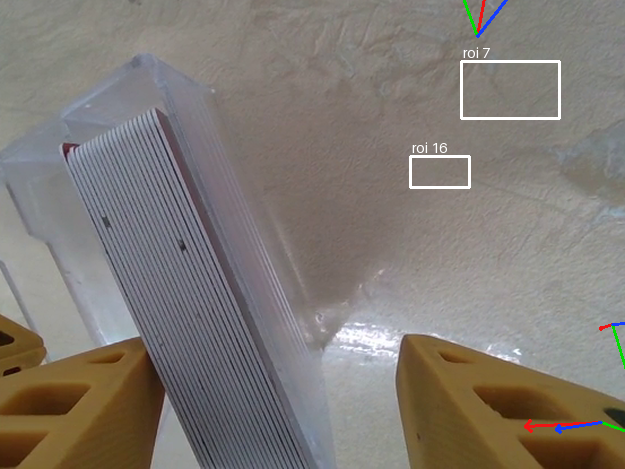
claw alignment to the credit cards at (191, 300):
Left by 1.6 centimeters; up by 2.1 centimeters.
